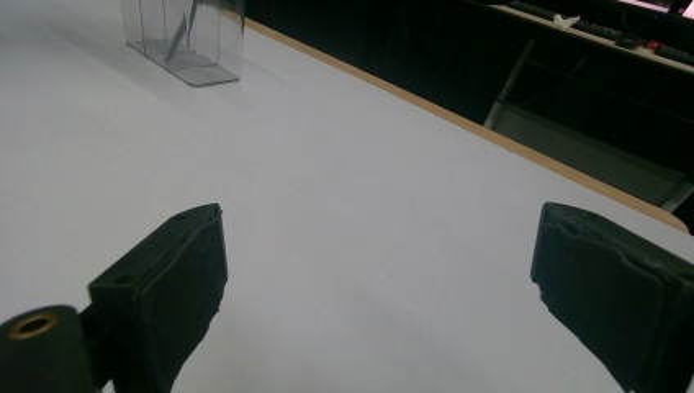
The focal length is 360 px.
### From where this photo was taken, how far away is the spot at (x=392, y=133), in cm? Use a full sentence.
In camera coordinates, the spot at (x=392, y=133) has a depth of 36.4 centimeters.

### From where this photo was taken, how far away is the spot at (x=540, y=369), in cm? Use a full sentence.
In camera coordinates, the spot at (x=540, y=369) has a depth of 17.9 centimeters.

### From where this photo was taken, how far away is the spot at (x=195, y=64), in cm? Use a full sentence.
In camera coordinates, the spot at (x=195, y=64) has a depth of 33.4 centimeters.

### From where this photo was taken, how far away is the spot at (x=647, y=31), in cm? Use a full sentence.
In camera coordinates, the spot at (x=647, y=31) has a depth of 122.1 centimeters.

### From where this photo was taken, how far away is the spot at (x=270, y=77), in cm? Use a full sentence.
In camera coordinates, the spot at (x=270, y=77) has a depth of 40.8 centimeters.

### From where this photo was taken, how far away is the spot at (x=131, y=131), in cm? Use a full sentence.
In camera coordinates, the spot at (x=131, y=131) has a depth of 25.9 centimeters.

